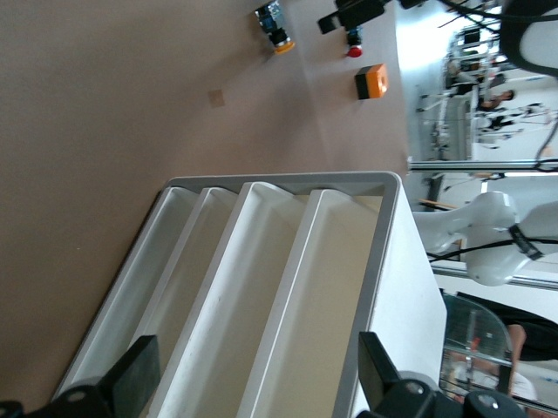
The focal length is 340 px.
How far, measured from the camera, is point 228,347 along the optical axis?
11.35 inches

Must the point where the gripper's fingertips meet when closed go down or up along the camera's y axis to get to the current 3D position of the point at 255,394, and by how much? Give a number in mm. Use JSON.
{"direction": "down", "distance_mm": 63}

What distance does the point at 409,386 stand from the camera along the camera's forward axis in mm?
104

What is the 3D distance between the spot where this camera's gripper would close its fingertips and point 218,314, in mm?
137

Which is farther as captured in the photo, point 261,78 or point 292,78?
point 292,78

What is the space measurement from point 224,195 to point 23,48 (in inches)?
8.63

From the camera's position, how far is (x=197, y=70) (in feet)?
1.507

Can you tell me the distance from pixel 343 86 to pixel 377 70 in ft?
0.377

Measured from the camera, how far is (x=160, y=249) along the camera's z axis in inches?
15.33

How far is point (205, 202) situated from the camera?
35.9 cm

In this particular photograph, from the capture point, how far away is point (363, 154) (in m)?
1.018

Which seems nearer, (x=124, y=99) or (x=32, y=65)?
(x=32, y=65)

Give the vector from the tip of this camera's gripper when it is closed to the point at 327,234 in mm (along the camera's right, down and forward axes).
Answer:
(50, -43, 131)

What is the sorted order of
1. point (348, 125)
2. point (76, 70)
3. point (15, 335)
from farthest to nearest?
point (348, 125) > point (76, 70) > point (15, 335)

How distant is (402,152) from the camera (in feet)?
4.642

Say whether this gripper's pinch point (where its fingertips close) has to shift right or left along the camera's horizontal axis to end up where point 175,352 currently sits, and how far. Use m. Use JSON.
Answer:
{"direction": "left", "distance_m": 0.072}

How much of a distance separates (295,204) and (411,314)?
0.495 feet

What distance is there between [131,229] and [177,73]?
20.7 centimetres

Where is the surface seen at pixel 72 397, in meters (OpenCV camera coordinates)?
(-0.063, 0.056, 0.102)

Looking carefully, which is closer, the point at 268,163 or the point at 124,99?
the point at 124,99

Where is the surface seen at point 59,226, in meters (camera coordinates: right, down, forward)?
(-0.215, 0.014, 0.325)

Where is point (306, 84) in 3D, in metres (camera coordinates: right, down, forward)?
(0.052, -0.272, 0.711)

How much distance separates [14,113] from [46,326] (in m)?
0.197

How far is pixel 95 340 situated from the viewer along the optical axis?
1.117ft

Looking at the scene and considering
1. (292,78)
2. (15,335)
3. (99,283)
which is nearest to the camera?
(15,335)

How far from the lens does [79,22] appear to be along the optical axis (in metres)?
0.332

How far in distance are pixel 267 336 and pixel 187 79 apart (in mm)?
352
